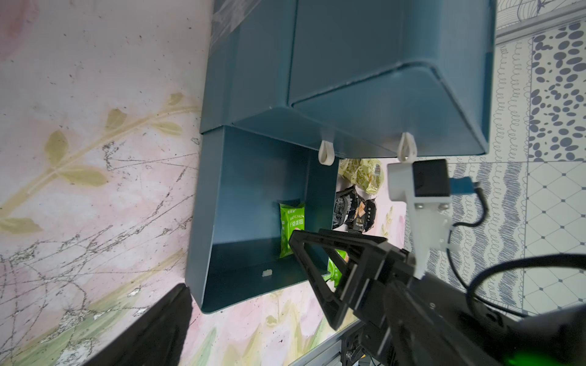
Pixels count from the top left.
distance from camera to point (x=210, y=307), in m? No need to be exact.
approx. 0.19 meters
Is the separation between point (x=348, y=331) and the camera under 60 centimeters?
yes
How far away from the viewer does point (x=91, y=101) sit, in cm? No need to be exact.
approx. 18 centimeters
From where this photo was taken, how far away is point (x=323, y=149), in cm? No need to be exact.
approx. 20 centimeters
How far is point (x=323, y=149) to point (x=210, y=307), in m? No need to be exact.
approx. 0.18 meters
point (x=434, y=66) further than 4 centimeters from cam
yes
